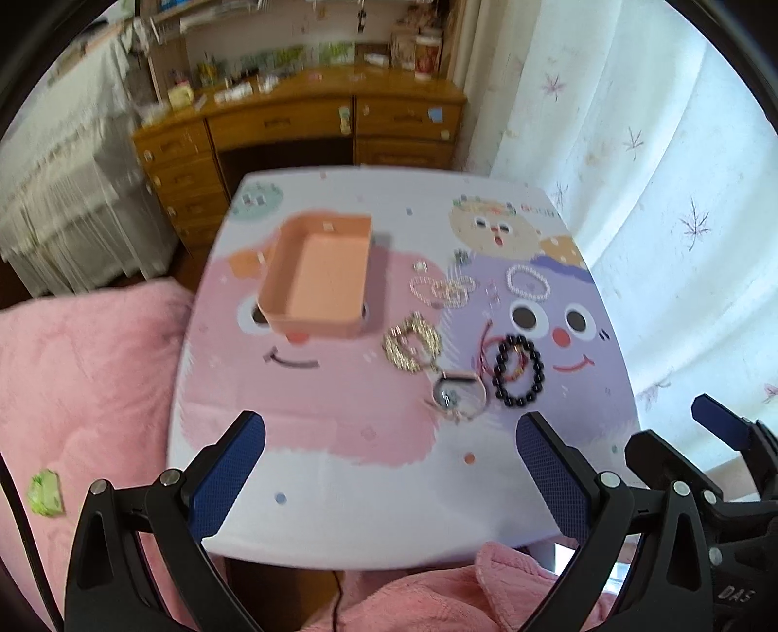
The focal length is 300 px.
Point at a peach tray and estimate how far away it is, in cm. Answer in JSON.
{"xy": [311, 292], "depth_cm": 39.4}
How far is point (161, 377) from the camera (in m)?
0.476
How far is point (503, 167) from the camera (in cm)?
60.5
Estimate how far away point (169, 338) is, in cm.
51.9
